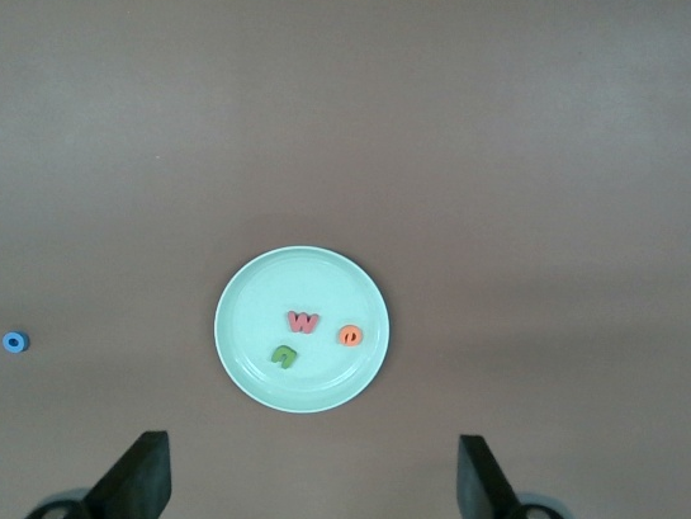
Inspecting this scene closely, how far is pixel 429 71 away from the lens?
0.534 meters

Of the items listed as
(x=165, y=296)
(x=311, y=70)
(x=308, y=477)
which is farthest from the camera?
(x=308, y=477)

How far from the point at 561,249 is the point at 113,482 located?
545 mm

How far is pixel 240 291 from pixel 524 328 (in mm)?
337

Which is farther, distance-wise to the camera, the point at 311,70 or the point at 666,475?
the point at 666,475

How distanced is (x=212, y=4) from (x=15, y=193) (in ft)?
1.001

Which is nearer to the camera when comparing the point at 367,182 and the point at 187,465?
the point at 367,182

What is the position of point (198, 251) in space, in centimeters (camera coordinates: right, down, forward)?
(-16.9, -0.9, 56.7)

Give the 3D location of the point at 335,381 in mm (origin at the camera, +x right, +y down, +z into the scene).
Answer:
(-12, 146, 586)

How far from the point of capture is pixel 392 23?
1.725 feet

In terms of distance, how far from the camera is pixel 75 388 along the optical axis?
0.594 meters

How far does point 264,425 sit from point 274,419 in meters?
0.015

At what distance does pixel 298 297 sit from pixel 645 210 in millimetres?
413

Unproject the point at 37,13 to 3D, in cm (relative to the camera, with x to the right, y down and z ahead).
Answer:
(-32.7, -26.1, 52.3)

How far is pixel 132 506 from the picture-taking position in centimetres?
12.3

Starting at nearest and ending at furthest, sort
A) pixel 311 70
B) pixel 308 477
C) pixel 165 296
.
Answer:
pixel 311 70
pixel 165 296
pixel 308 477

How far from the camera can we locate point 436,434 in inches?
23.72

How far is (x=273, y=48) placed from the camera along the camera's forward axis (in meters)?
0.530

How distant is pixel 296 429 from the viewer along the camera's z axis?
0.603 meters

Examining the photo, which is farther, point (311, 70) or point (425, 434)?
point (425, 434)

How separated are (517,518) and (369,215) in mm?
467

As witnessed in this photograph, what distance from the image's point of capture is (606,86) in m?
0.537

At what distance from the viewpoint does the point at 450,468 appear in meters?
0.610
